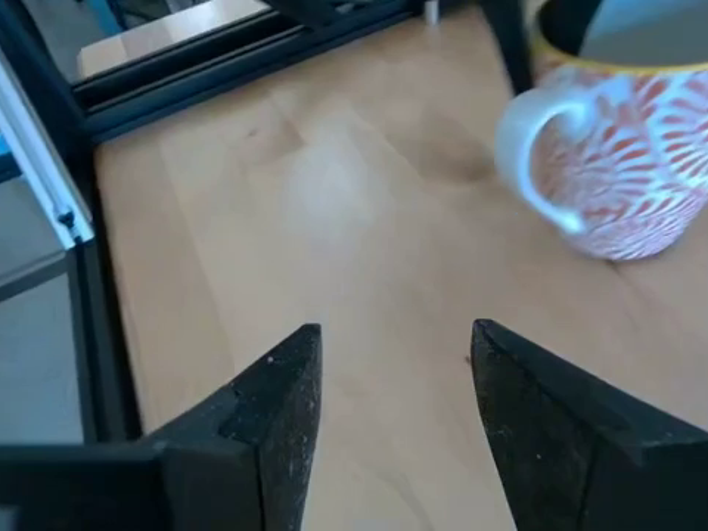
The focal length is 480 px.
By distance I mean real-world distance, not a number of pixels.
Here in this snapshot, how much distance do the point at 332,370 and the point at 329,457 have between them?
40 millimetres

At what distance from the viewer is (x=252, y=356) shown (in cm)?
23.8

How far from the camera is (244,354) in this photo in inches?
9.39

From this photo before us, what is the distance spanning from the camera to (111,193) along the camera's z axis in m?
0.339

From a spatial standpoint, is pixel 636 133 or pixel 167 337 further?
pixel 167 337

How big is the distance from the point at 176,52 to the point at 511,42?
0.325 m

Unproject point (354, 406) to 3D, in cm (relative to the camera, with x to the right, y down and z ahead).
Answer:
(0.0, 6.3, 21.3)

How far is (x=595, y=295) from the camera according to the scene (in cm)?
22.7

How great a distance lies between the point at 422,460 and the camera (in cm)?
19.4

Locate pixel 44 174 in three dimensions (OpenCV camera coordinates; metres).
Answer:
(-0.195, -0.057, 0.299)

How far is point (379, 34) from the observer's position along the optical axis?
415 mm

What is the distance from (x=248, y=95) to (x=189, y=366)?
24.1 centimetres

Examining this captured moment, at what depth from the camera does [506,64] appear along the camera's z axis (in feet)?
0.618

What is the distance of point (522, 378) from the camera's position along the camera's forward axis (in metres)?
0.080

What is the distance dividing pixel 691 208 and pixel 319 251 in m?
0.179

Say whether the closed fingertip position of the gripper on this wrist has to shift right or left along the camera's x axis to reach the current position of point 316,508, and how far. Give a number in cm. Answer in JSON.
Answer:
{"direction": "left", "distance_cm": 2.5}

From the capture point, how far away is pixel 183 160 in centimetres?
34.9

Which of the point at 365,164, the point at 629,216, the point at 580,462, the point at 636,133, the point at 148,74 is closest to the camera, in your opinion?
the point at 580,462

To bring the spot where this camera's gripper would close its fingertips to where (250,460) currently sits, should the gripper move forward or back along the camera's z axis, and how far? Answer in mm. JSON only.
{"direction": "back", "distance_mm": 54}

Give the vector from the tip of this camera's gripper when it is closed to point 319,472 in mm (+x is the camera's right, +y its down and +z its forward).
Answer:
(-25, 67, 89)

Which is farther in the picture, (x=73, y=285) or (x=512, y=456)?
(x=73, y=285)

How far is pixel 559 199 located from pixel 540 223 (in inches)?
1.73

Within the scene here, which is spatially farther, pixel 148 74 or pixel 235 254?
pixel 148 74

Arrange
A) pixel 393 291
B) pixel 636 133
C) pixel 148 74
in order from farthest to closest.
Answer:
pixel 148 74 > pixel 393 291 > pixel 636 133

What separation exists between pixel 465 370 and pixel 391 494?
62 millimetres

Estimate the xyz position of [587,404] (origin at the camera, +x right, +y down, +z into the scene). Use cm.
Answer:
(3.3, 2.0, 6.7)

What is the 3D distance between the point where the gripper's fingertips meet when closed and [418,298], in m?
0.135
